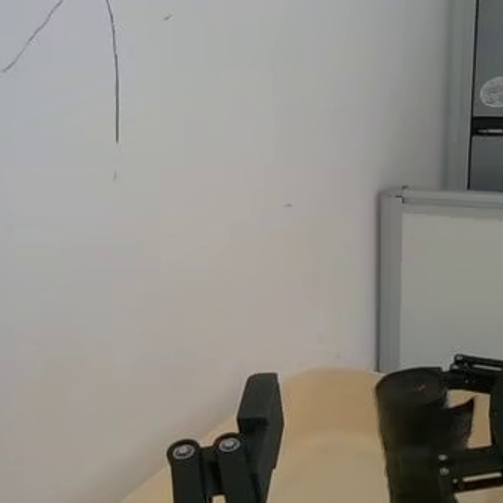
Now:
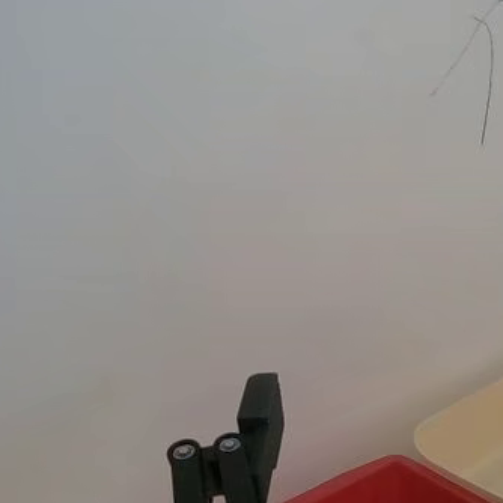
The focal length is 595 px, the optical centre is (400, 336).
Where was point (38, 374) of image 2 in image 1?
out of view
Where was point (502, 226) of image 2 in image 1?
[172, 246]
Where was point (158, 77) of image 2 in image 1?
out of view
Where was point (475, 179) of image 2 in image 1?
[114, 188]
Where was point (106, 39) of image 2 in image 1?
out of view
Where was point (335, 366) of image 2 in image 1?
out of view
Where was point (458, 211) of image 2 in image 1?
[94, 234]
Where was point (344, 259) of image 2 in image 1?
out of view
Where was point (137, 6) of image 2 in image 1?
out of view
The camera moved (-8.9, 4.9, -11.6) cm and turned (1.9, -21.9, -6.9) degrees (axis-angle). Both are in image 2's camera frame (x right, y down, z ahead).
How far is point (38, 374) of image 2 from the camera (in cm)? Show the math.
Match in image 1: out of view, so can't triangulate
Depth by eye ≈ 32.6 cm
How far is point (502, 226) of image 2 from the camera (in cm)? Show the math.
Match in image 1: (172, 246)
Lens distortion: small
Without the rotation = (172, 246) rotated by (-1.9, 21.9, 6.9) degrees = (420, 260)
Disparity in x = 420 − 502 = -82 px
Pixels from centre = 420 − 400 = 20 px
Depth = (focal length × move right − pixels from centre × move ahead) ÷ disparity = (595 × (-8.9) − 20 × (-11.6)) ÷ (-82) = (-5295.5 − (-232)) ÷ (-82) = -5063.5 ÷ (-82) = 61.8 cm
